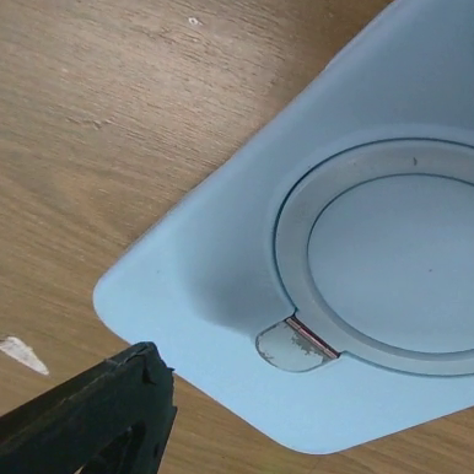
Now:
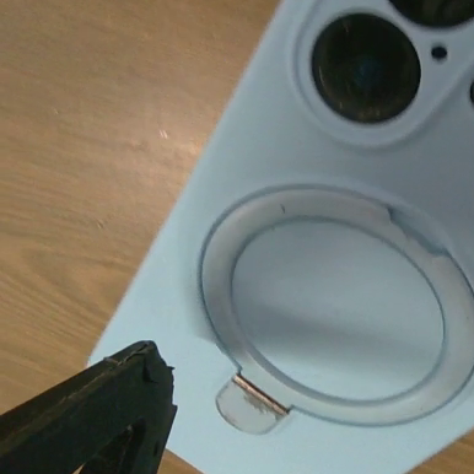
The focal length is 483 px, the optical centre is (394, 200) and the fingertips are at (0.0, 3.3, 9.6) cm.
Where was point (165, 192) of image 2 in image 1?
[185, 91]
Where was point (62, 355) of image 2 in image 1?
[37, 270]
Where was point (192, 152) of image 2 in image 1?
[228, 47]
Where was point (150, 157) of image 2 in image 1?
[171, 48]
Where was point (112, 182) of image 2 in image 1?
[117, 74]
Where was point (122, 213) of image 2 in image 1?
[128, 114]
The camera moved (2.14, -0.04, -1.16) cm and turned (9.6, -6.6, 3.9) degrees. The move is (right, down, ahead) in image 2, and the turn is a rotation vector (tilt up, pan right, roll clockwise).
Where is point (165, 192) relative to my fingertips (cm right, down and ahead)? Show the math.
Same point in image 1: (185, 91)
Lens distortion: small
With the camera's turn undone = (185, 91) rotated by (-9.6, 6.6, -3.9) degrees = (248, 188)
Disparity in x = 248 - 165 = 83 px
Pixels from centre = 248 - 394 = -146 px
Depth = (focal length · move right - pixels from centre · move ahead) / disparity = (483 · 2.14 - (-146) · (-1.16)) / 83 = (1033.62 - 169.36) / 83 = 864.26 / 83 = 10.4 cm
Right of the camera = (x - centre x) · depth / focal length = (165 - 394) · 10.4 / 483 = -4.9 cm
Down from the camera = (y - centre y) · depth / focal length = (192 - 200) · 10.4 / 483 = -0.2 cm
From the fingertips = (right, down, depth) - fingertips = (-4.9, -0.2, 10.4) - (0.0, 3.3, 9.6) = (-4.9, -3.5, 0.8) cm
Between the fingers? no
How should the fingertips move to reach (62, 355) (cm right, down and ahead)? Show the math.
Same point in image 1: (37, 270)
Lens distortion: small
With the camera's turn undone = (37, 270) rotated by (-9.6, 6.6, -3.9) degrees = (112, 369)
Disparity in x = 112 - 62 = 50 px
Pixels from centre = 112 - 394 = -282 px
Depth = (focal length · move right - pixels from centre · move ahead) / disparity = (483 · 2.14 - (-282) · (-1.16)) / 50 = (1033.62 - 327.12) / 50 = 706.5 / 50 = 14.1 cm
Right of the camera ≈ -9.9 cm
Down from the camera ≈ 4.6 cm
From the fingertips = (right, down, depth) - fingertips = (-9.9, 4.6, 14.1) - (0.0, 3.3, 9.6) = (-9.9, 1.3, 4.5) cm
Between the fingers? no
